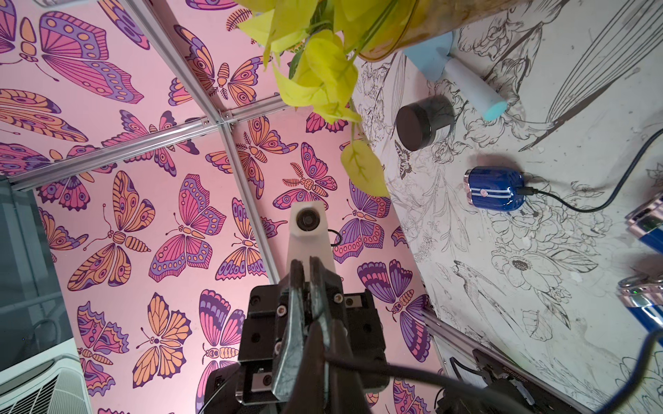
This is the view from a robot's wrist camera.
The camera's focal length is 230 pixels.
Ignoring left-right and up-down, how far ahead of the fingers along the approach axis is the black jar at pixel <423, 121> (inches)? 11.7
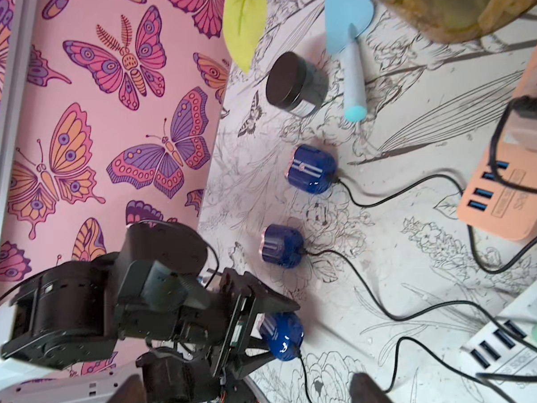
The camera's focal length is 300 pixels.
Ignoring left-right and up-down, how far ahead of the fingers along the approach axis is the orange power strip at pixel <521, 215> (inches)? 5.1
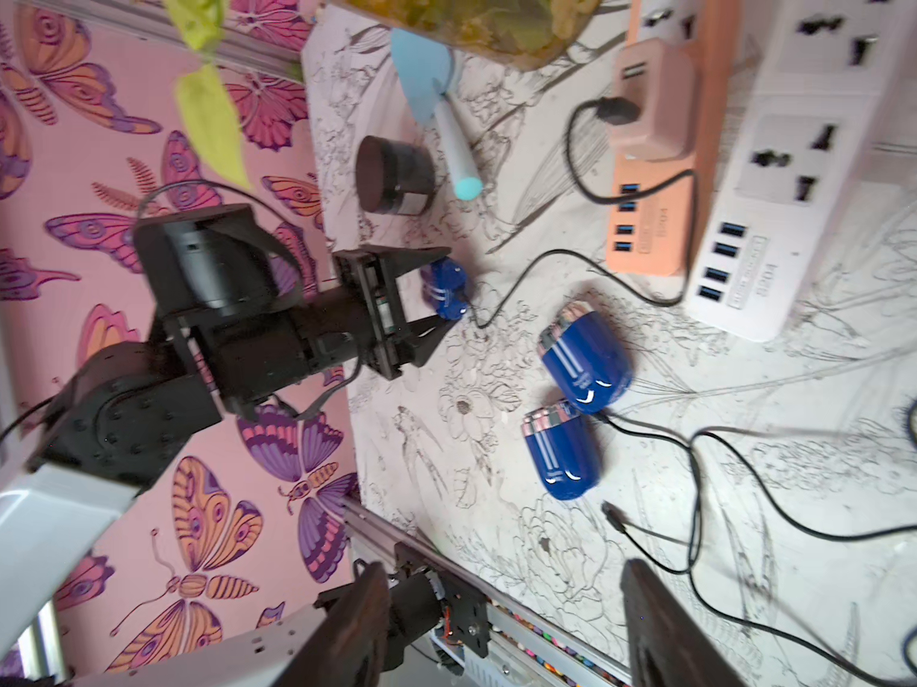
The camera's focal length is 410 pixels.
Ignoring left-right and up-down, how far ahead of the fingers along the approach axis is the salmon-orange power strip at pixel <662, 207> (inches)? 7.0
